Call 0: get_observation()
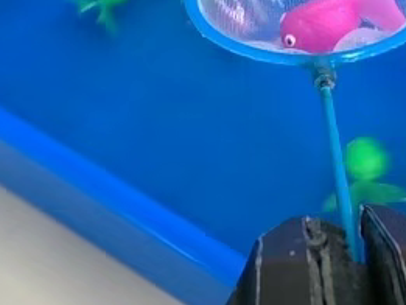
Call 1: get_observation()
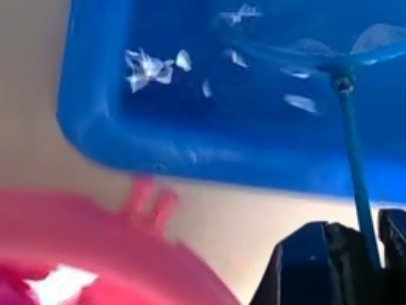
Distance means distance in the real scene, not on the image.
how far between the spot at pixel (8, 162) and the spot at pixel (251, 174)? Approximately 9.5 cm
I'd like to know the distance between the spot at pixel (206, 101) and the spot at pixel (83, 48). Approximately 5.8 cm
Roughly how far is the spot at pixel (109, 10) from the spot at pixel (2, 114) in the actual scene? Approximately 8.5 cm
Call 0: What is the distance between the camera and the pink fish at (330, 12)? Approximately 18.4 cm
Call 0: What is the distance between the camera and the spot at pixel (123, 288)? Approximately 25.5 cm
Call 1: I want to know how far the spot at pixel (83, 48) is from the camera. Approximately 13.5 cm
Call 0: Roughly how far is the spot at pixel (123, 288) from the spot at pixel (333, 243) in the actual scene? Approximately 18.9 cm
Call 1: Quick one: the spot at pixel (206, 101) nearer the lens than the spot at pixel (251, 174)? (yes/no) No
